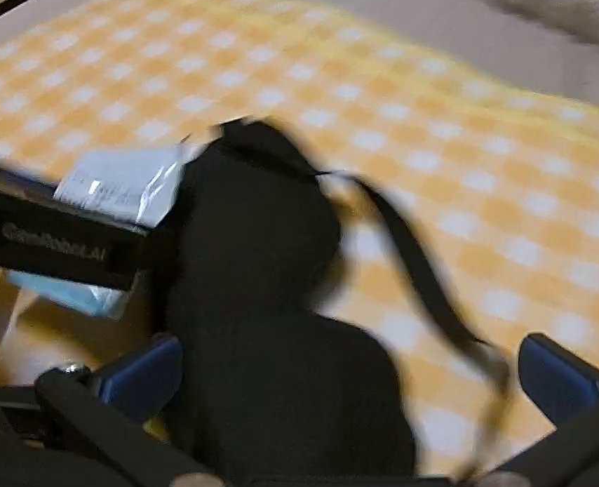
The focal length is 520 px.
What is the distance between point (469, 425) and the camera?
207 millimetres

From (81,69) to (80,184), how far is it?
0.193 metres

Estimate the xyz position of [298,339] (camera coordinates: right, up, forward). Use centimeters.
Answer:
(-0.1, -3.9, 21.3)

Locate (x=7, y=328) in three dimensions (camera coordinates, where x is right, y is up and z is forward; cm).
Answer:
(-14.6, -4.3, 22.9)

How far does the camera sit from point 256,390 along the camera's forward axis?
19.6 centimetres

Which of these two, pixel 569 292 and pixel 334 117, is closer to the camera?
pixel 569 292

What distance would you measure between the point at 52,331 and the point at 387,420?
161 mm

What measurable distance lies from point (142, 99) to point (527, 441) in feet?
1.064

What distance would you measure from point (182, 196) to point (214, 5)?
279 millimetres

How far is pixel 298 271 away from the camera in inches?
9.43

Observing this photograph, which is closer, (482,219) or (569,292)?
(569,292)

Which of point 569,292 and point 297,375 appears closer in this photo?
point 297,375

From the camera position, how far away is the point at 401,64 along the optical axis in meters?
0.403

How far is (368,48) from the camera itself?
416mm

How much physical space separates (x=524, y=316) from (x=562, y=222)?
0.077 m

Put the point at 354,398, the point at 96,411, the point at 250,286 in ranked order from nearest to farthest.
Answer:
the point at 96,411
the point at 354,398
the point at 250,286

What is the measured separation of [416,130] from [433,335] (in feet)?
0.536

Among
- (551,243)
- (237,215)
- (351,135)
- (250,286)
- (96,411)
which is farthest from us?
(351,135)

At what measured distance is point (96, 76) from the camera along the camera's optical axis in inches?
14.65

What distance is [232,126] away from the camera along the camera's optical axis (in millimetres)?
300

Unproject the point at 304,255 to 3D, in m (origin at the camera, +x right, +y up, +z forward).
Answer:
(0.002, -0.005, 0.245)

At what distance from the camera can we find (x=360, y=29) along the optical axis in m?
0.434

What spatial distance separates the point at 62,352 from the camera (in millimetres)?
226
